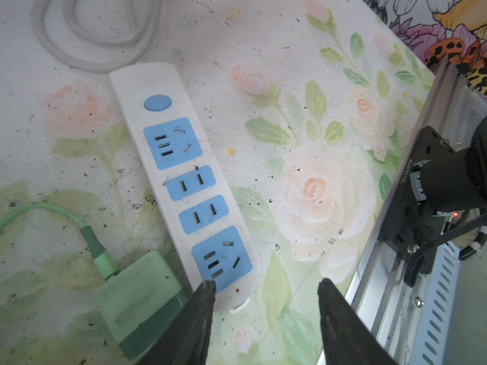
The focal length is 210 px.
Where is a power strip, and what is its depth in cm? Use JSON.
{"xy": [189, 185], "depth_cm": 15.4}
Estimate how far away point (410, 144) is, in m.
0.302
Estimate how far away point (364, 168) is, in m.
0.257
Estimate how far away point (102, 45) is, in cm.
19.1
